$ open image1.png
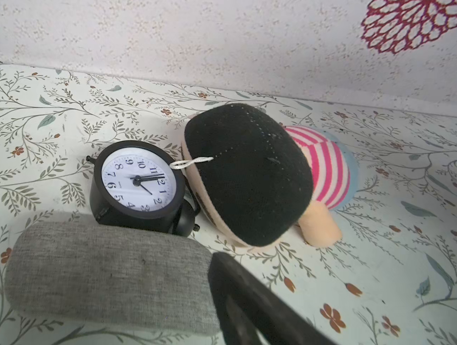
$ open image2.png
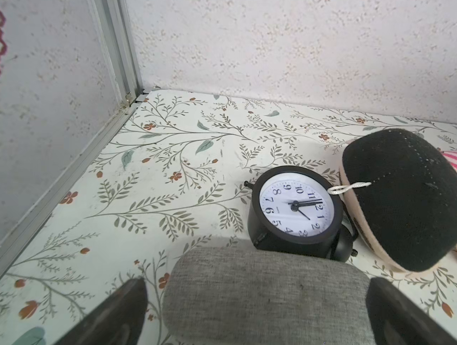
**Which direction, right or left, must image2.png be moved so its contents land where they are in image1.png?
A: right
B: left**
B

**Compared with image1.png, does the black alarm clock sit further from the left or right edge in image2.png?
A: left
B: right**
A

